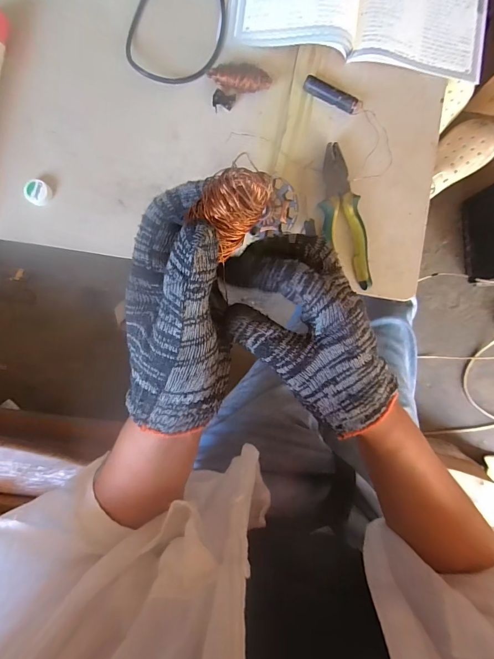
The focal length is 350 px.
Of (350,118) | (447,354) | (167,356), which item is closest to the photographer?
(167,356)

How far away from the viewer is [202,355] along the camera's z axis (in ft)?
0.65

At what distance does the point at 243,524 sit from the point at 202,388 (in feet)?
0.35

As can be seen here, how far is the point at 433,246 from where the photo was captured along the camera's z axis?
36.04 inches

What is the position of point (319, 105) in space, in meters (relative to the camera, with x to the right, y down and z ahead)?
(0.098, -0.302, 0.474)

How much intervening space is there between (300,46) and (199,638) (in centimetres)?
62.5

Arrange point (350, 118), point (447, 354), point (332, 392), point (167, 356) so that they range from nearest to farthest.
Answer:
point (167, 356) < point (332, 392) < point (350, 118) < point (447, 354)

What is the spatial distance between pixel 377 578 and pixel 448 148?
2.755ft

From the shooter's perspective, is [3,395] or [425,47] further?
[3,395]

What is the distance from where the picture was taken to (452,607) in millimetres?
226

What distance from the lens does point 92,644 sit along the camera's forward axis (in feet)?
0.66

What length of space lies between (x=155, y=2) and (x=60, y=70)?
160mm

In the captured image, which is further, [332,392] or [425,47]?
[425,47]

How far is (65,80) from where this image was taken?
18.35 inches

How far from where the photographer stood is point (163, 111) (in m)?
0.48

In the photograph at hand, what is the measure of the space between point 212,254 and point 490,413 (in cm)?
98.4

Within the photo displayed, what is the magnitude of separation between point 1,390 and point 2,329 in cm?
16.7

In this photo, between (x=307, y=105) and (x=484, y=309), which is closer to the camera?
(x=307, y=105)

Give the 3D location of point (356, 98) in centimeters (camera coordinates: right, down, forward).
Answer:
(14.4, -30.1, 45.9)

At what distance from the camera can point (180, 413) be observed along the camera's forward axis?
0.21 metres

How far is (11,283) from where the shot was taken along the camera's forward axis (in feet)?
3.01

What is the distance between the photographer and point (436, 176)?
780 millimetres

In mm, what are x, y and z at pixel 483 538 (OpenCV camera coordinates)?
(197, 174, 292)
